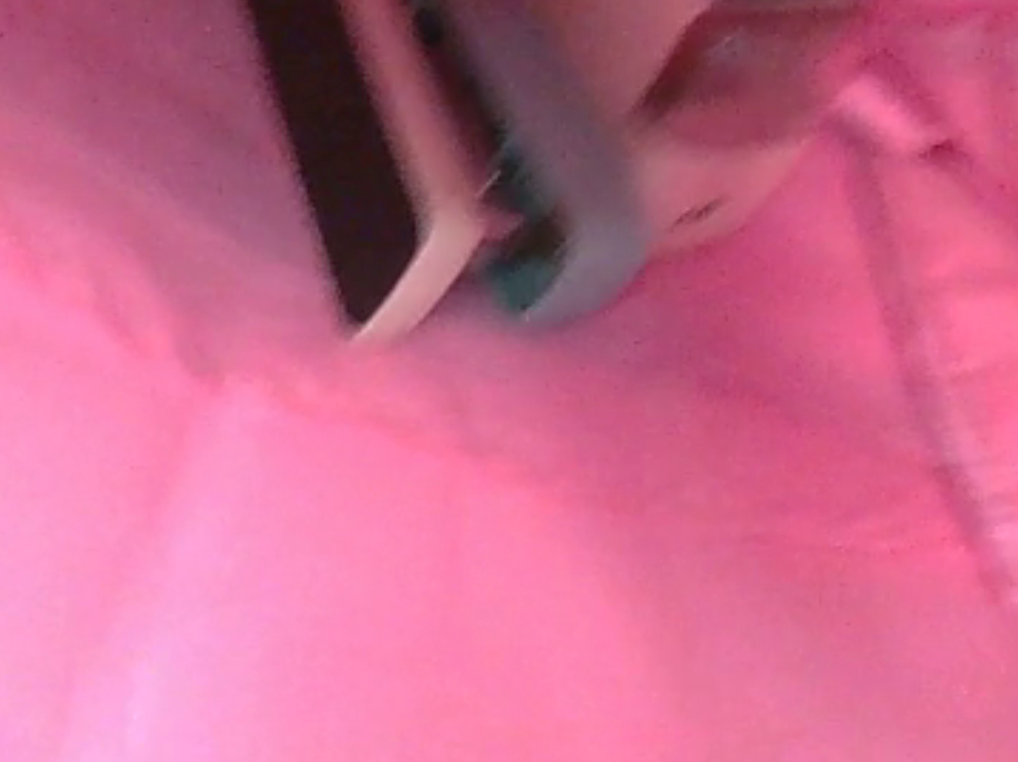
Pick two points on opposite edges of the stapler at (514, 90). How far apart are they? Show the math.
Real span ~ 13.1 cm
Opposite edges: (257, 31), (794, 156)
Apparent span = sqrt((794 - 257)**2 + (156 - 31)**2) = 551 px
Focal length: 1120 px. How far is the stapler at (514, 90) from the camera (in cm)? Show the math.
Distance from the camera = focal length * real span / apparent span = 1120 * 13.1 / 551 = 26.6 cm
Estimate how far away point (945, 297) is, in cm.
31.3
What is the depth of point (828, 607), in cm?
25.1
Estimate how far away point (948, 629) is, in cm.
26.0
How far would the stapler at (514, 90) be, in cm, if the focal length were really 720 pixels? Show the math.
Distance from the camera = focal length * real span / apparent span = 720 * 13.1 / 551 = 17.1 cm
